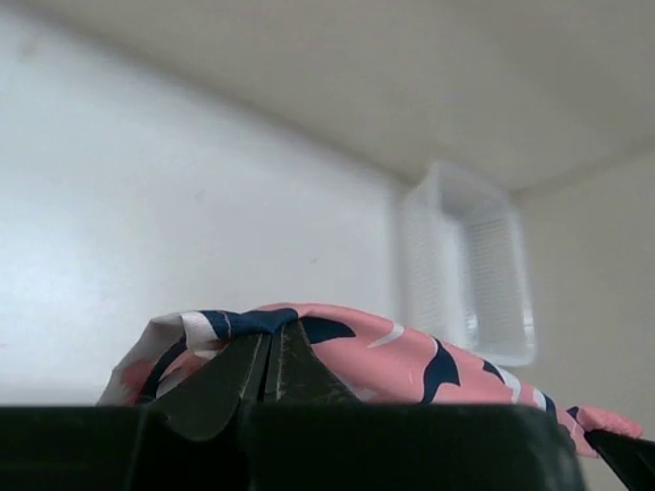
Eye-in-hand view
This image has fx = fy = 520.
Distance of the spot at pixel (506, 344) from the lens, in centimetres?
97.2 cm
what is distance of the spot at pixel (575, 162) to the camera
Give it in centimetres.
94.2 cm
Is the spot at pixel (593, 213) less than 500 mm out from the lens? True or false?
False
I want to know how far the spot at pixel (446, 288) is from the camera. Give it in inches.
38.6 in
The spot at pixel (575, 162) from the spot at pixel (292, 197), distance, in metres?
0.514 m
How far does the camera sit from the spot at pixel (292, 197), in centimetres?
81.9 cm
